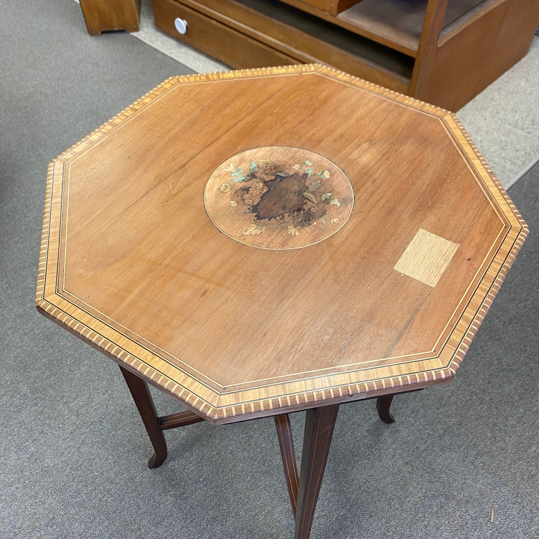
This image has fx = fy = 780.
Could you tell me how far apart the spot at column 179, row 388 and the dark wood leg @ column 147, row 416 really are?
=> 29.8 cm
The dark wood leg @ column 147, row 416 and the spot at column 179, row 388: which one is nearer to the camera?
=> the spot at column 179, row 388
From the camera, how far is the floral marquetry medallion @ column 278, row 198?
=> 100.8 cm
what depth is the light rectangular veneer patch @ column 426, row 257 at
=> 92.4 cm
